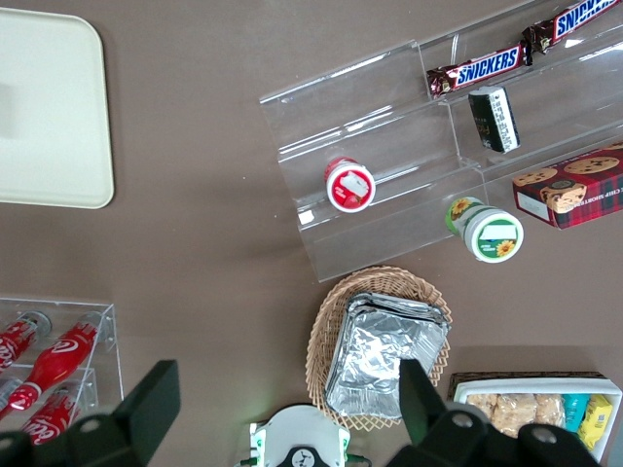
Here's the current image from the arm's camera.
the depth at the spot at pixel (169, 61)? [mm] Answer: 526
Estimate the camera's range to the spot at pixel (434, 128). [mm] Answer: 572
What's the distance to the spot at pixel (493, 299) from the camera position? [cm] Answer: 66.0
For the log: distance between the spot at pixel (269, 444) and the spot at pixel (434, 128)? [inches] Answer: 23.2
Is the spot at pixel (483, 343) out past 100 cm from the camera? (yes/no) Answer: No
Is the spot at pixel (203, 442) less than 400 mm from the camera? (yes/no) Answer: No
